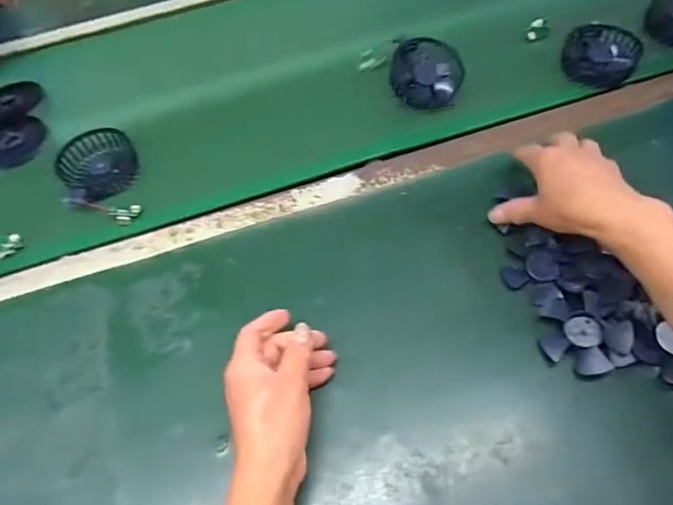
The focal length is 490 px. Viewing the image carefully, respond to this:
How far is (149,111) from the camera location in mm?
678

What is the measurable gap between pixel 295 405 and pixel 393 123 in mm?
458

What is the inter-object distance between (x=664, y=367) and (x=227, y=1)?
74.5 centimetres

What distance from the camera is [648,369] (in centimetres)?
40.9

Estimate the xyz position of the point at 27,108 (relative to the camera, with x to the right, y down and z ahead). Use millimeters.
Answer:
(-411, -191, 658)

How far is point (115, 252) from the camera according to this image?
0.528 metres

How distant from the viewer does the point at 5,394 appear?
0.448 m

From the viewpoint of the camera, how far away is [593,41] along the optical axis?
61.3cm

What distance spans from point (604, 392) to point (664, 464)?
66 millimetres

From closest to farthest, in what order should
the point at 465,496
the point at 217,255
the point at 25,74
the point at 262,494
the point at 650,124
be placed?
the point at 262,494
the point at 465,496
the point at 217,255
the point at 650,124
the point at 25,74

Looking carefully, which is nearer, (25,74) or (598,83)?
(598,83)

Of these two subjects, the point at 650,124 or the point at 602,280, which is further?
the point at 650,124

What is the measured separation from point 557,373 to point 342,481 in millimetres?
204

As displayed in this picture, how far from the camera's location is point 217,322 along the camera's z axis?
0.471m

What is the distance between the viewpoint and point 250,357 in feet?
1.259

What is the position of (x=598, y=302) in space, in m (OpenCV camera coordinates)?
(0.235, 0.045, 0.440)

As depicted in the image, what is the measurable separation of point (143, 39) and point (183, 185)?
0.234 metres

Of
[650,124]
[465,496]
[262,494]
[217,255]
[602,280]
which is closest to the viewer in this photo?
[262,494]

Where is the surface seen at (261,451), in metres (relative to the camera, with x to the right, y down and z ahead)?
(-0.052, 0.137, 0.341)

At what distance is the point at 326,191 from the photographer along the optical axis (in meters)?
0.546

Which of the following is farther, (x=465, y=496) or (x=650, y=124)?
(x=650, y=124)

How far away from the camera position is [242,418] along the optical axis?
0.353 metres

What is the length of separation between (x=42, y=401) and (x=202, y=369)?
0.140 metres
